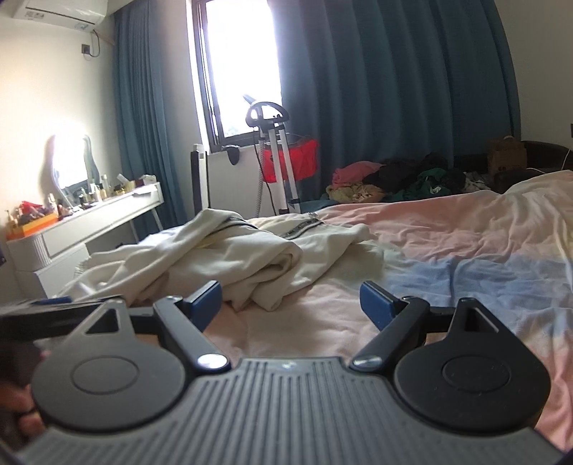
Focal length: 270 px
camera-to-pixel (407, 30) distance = 131 cm.
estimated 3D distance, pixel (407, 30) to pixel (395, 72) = 35 cm.
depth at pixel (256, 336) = 34 cm.
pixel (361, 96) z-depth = 155 cm.
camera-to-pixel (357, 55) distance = 145 cm.
